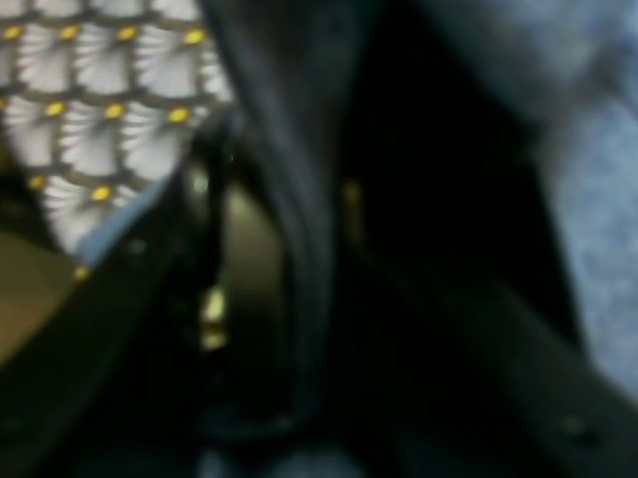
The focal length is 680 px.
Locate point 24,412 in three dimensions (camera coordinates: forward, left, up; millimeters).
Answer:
(61, 27, -16)

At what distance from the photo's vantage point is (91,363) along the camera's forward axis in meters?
0.068

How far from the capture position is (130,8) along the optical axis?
0.786ft

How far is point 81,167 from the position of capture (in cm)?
23.6

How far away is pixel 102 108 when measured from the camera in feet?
0.780

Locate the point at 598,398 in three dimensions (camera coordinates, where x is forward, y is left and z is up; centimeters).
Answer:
(6.3, -2.5, -1.4)

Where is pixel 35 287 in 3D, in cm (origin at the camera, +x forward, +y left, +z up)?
(115.2, 48.6, -8.2)

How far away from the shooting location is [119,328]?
7.3cm

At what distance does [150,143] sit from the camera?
0.229 m

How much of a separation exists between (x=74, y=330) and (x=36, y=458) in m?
0.019

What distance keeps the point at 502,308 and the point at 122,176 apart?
0.180 metres

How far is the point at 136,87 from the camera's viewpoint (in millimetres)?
235

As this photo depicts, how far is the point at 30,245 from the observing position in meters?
1.161

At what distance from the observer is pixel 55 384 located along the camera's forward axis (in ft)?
0.213
